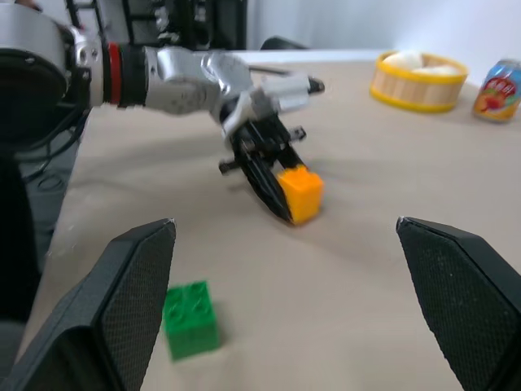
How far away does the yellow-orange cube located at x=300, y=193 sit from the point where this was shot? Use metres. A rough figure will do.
I'd estimate 0.28 m.

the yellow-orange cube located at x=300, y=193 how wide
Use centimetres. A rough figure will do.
3 cm, roughly.

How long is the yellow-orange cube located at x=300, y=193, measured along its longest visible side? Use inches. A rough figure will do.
Estimated 2 in.

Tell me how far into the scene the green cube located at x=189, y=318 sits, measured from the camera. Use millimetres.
187 mm.

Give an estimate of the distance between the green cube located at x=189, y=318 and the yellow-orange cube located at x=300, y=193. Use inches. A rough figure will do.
It comes to 6 in.

